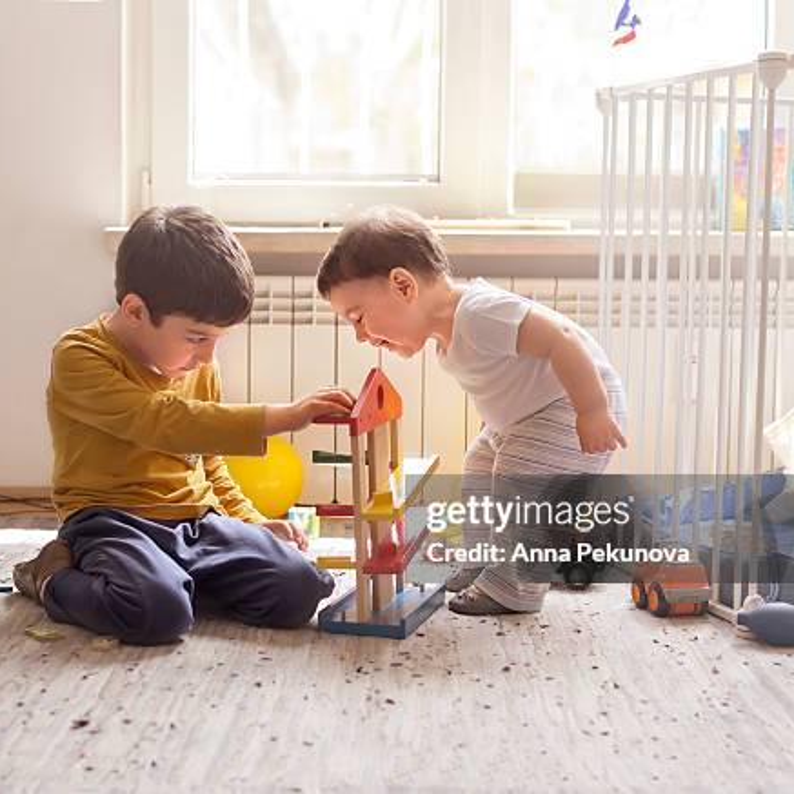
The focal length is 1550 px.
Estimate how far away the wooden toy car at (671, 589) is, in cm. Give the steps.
Opposite edges: (630, 589), (711, 590)
True size: about 10.8 cm
Apparent size = sqrt((711 - 630)^2 + (590 - 589)^2) = 81 px
Distance from the camera = focal length * true size / apparent size = 1550 * 10.8 / 81 = 206.7 cm
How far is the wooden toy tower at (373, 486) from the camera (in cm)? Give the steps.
Opposite edges: (381, 368), (373, 635)
True size: about 34.9 cm
Apparent size = sqrt((381 - 373)^2 + (635 - 368)^2) = 267 px
Distance from the camera = focal length * true size / apparent size = 1550 * 34.9 / 267 = 202.6 cm
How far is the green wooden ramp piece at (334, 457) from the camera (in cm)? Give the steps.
Opposite edges: (311, 456), (351, 458)
True size: about 5.4 cm
Apparent size = sqrt((351 - 311)^2 + (458 - 456)^2) = 40 px
Distance from the camera = focal length * true size / apparent size = 1550 * 5.4 / 40 = 209.2 cm
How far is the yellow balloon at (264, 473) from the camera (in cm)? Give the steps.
Opposite edges: (256, 456), (285, 517)
True size: about 12.1 cm
Apparent size = sqrt((285 - 256)^2 + (517 - 456)^2) = 68 px
Distance from the camera = focal length * true size / apparent size = 1550 * 12.1 / 68 = 275.8 cm
